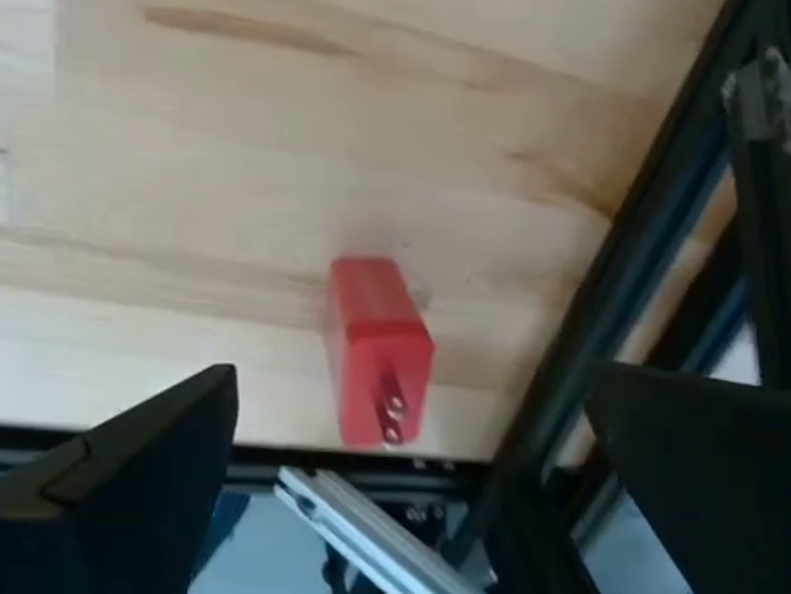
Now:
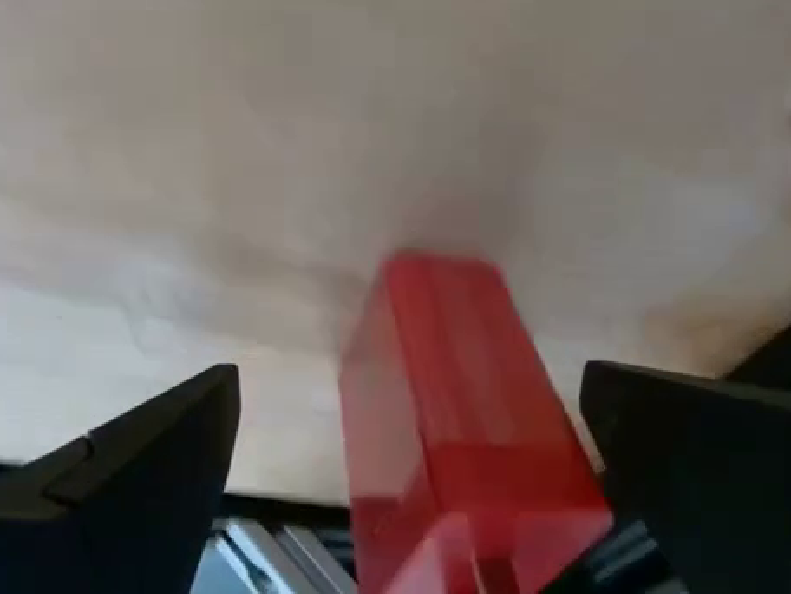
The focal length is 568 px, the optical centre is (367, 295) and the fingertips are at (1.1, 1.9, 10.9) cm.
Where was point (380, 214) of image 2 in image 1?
[324, 235]
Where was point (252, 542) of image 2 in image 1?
[299, 482]
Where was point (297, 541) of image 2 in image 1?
[333, 482]
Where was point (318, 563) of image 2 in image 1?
[353, 498]
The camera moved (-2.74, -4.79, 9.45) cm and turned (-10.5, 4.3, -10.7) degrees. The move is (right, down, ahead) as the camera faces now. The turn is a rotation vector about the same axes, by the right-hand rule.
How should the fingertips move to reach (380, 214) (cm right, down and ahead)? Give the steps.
Same point in image 1: (324, 235)
Lens distortion: small
Without the rotation = (324, 235) rotated by (10.5, -4.3, 10.7) degrees = (301, 115)
Shift in y = 115 - 214 = -99 px
Pixels from centre = 115 - 295 = -180 px
Depth = (focal length · move down - pixels from centre · move ahead) / shift = (568 · (-4.79) - (-180) · 9.45) / (-99) = (-2720.72 - (-1701)) / (-99) = -1019.72 / (-99) = 10.3 cm
Right of the camera = (x - centre x) · depth / focal length = (380 - 367) · 10.3 / 568 = 0.2 cm
Down from the camera = (y - centre y) · depth / focal length = (214 - 295) · 10.3 / 568 = -1.5 cm
From the fingertips = (right, down, depth) - fingertips = (0.2, -1.5, 10.3) - (1.1, 1.9, 10.9) = (-0.9, -3.4, -0.6) cm
Would closing now pinch that exact spot? no
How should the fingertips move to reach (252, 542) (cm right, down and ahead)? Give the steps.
Same point in image 1: (299, 482)
Lens distortion: small
Without the rotation = (299, 482) rotated by (10.5, -4.3, 10.7) degrees = (236, 355)
Shift in y = 355 - 542 = -187 px
Pixels from centre = 355 - 295 = 60 px
Depth = (focal length · move down - pixels from centre · move ahead) / shift = (568 · (-4.79) - 60 · 9.45) / (-187) = (-2720.72 - 567) / (-187) = -3287.72 / (-187) = 17.6 cm
Right of the camera = (x - centre x) · depth / focal length = (252 - 367) · 17.6 / 568 = -3.6 cm
Down from the camera = (y - centre y) · depth / focal length = (542 - 295) · 17.6 / 568 = 7.7 cm
From the fingertips = (right, down, depth) - fingertips = (-3.6, 7.7, 17.6) - (1.1, 1.9, 10.9) = (-4.7, 5.8, 6.7) cm
Would closing now pinch that exact spot? no
